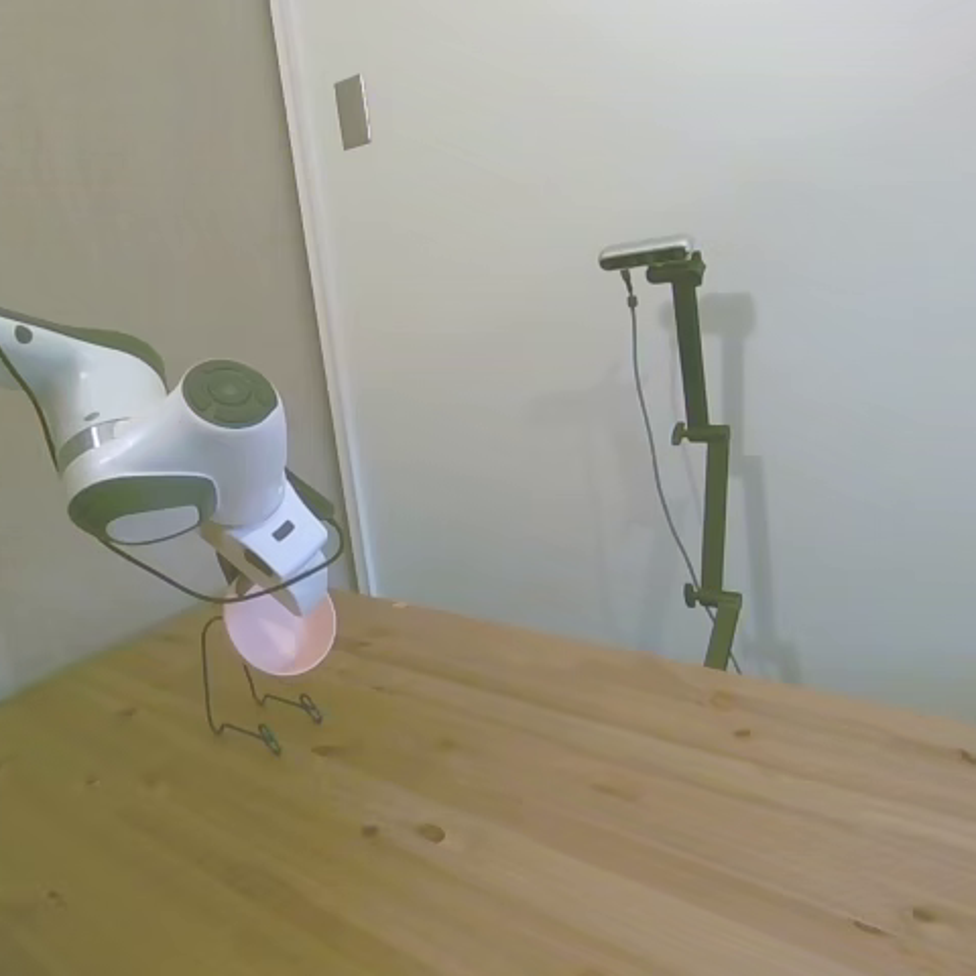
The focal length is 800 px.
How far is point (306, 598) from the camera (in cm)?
73.4
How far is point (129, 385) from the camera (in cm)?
63.7
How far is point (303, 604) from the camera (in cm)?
73.9
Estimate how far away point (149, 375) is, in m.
0.662
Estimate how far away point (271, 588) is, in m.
0.771
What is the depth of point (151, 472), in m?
0.595
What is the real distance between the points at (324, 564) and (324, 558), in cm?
0.6
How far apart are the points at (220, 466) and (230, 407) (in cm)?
5.0
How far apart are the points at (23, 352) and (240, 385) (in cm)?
16.2
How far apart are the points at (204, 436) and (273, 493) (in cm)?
10.6
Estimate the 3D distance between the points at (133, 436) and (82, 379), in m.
0.079
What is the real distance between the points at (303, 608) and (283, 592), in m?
0.028
